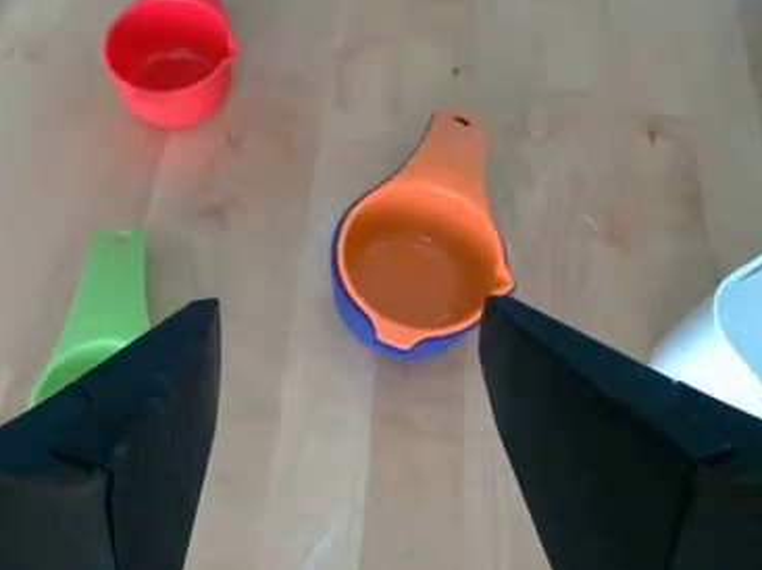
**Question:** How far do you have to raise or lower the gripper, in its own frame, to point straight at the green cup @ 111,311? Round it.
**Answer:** Down: 11 centimeters

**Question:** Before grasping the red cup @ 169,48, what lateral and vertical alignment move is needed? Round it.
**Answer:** Left: 10 centimeters and up: 1 centimeter

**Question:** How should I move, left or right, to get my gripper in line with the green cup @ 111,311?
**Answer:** Left

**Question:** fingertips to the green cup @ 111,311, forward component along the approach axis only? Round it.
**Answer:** Around 20 centimeters

